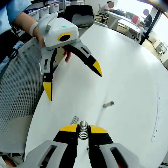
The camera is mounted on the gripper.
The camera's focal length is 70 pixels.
Please give distance of pixel (84, 72) from pixel (138, 112). [inches] Answer in JSON.
=> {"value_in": 11.6}
When you look at this picture and think about how far things are from the camera, which would you say is nearer, pixel (38, 75) or pixel (50, 90)? Answer in JSON.
=> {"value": "pixel (50, 90)"}
I want the depth gap: how far behind pixel (60, 37) is pixel (38, 137) (inches)? Answer in JSON.
=> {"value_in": 2.3}
So how far away from us is pixel (84, 72) in this picture (inches)? Answer in JSON.
=> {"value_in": 11.4}
Is pixel (138, 112) located more distant from the camera compared to pixel (82, 43)? Answer in JSON.
=> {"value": true}
Give the 3D distance separating pixel (60, 37) and pixel (38, 137). [inches] Answer in JSON.
=> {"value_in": 12.0}
